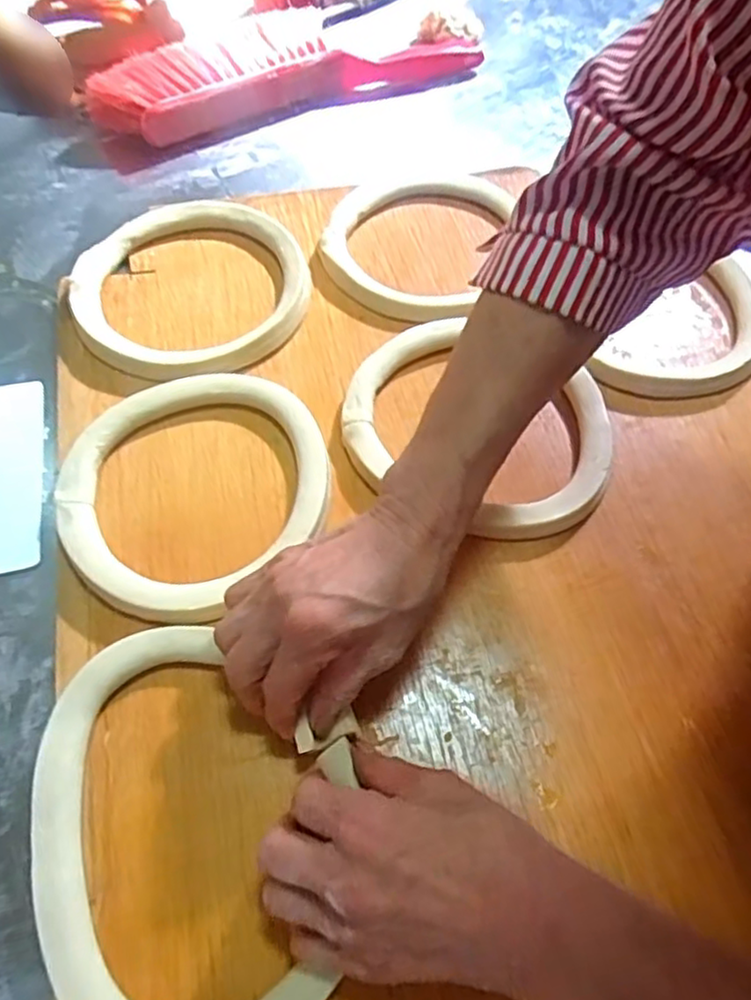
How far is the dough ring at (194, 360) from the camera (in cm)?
52.4
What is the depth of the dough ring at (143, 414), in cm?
43.3
